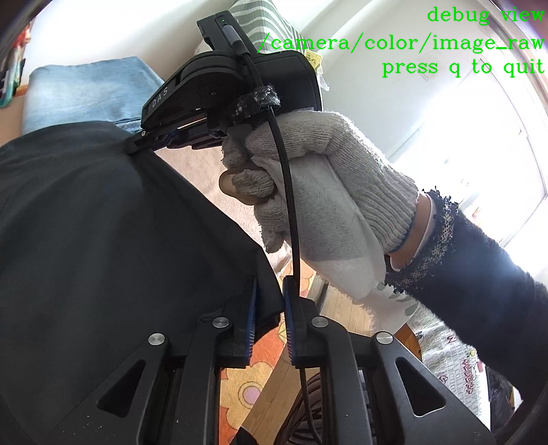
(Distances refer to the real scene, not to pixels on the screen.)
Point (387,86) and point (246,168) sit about 1426 mm from each other.
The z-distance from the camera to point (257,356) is 186 mm.
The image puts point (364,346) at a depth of 62 mm.
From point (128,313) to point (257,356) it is 133 mm.
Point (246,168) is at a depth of 137 mm.
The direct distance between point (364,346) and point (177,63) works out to 754 mm.
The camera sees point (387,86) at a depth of 971 mm.
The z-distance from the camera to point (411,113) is 1022 mm.
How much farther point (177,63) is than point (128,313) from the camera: 346 mm.
